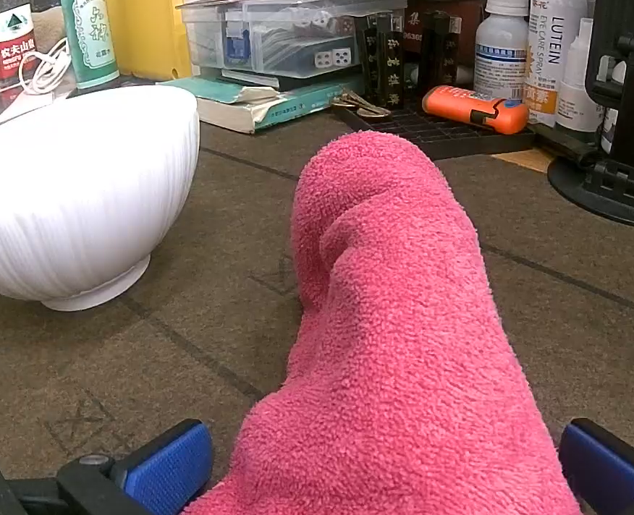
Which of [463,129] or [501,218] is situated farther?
[463,129]

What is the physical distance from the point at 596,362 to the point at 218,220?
18.7cm

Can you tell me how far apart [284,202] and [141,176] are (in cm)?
10.5

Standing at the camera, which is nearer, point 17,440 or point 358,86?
point 17,440

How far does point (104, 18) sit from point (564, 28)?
1.432 feet

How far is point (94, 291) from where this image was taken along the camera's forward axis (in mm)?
214

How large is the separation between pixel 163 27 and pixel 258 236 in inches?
12.84

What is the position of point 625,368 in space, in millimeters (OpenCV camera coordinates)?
(107, 37, 162)

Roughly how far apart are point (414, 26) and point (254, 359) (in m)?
0.299

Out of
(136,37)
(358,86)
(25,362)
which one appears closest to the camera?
(25,362)

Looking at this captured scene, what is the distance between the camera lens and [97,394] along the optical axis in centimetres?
17.6

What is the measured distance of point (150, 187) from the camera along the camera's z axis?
190 mm

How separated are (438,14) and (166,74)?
277 millimetres

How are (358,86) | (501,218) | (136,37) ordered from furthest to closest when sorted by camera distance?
(136,37) → (358,86) → (501,218)

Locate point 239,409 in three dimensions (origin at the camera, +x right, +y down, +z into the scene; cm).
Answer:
(-2.6, 4.8, 16.6)

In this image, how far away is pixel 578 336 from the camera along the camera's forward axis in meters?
0.178

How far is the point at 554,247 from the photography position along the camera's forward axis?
0.228 metres

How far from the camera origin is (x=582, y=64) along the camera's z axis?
0.300 metres

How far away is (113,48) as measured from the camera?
53.8cm

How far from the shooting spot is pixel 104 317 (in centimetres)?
21.2

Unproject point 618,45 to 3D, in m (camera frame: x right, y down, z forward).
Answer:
(0.151, -0.115, 0.232)

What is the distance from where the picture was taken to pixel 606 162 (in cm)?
25.9

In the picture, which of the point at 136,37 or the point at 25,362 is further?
the point at 136,37
